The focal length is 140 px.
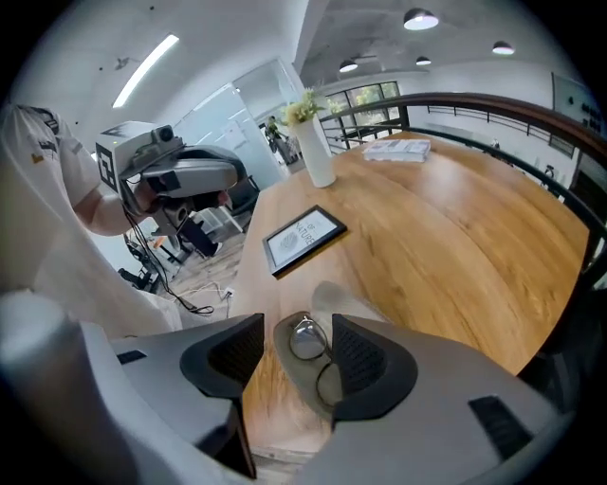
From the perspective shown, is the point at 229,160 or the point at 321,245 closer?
the point at 229,160

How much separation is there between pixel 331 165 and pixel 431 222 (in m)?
0.397

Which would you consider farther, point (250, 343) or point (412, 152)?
point (412, 152)

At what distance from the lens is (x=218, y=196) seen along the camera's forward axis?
17.0cm

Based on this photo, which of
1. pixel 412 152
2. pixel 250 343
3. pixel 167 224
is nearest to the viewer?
pixel 250 343

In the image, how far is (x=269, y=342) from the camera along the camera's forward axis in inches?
9.17

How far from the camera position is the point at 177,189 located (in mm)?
111

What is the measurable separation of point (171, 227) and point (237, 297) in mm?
243

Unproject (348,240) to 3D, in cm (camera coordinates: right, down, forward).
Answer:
(10.8, -1.0, 31.2)

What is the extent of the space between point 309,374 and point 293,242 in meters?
0.285

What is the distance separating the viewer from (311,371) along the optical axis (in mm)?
150

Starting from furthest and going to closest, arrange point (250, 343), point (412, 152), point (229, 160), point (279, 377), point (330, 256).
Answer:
point (412, 152), point (330, 256), point (279, 377), point (229, 160), point (250, 343)

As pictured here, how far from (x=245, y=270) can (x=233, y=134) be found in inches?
116.48

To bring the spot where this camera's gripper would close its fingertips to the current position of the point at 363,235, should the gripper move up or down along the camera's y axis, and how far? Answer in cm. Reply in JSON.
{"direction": "up", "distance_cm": 7.4}

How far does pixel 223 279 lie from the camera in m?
1.689

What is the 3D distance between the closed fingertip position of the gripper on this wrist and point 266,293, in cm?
22.4

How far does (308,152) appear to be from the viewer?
452 mm

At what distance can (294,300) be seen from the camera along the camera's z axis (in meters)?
0.271

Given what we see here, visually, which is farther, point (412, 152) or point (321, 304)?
point (412, 152)

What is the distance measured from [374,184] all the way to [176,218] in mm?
499

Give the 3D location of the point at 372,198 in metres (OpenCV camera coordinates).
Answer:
(0.203, -0.131, 0.370)

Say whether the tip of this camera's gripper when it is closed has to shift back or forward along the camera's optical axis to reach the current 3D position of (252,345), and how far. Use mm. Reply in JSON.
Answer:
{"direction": "back", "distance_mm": 28}

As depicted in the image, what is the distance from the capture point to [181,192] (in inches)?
4.48

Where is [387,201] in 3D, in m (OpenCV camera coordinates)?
(0.229, -0.115, 0.337)

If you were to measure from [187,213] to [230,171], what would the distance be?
11.8 centimetres

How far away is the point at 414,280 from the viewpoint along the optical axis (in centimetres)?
19.5

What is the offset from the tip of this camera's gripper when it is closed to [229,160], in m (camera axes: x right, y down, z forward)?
(-0.062, -0.135, 0.013)
